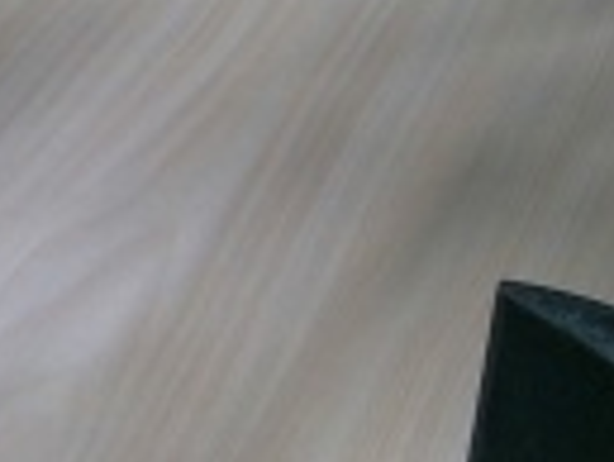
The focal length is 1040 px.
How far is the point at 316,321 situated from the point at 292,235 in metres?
0.030

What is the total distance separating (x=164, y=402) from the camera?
27.3cm

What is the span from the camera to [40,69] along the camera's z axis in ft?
1.112

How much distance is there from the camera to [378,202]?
33.2 cm

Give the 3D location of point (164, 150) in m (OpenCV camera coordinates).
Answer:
(-0.045, -0.026, 0.328)

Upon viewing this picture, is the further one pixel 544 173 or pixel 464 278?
pixel 544 173

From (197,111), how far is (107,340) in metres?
0.093

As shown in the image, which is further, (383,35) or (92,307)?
(383,35)

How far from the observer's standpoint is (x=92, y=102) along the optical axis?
33.4 centimetres

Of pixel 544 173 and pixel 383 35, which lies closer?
pixel 544 173

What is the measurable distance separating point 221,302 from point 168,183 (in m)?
0.046

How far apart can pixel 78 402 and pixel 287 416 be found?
55 mm

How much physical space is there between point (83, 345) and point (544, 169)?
16.0cm

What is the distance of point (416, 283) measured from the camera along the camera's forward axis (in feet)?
1.036

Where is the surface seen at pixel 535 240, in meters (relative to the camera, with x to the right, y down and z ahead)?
(0.065, 0.003, 0.335)

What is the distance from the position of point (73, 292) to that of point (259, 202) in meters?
0.066

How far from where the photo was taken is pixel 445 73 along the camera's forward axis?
37.3 cm

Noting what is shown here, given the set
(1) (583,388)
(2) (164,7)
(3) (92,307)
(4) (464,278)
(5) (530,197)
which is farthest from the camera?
(2) (164,7)

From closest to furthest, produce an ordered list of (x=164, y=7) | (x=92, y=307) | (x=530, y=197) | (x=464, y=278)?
(x=92, y=307) < (x=464, y=278) < (x=530, y=197) < (x=164, y=7)

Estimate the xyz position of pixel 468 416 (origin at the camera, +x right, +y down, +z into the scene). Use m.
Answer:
(0.041, 0.049, 0.292)

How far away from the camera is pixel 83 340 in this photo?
0.279m

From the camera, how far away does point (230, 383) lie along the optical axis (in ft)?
0.922

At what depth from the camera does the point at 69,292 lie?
0.942 ft
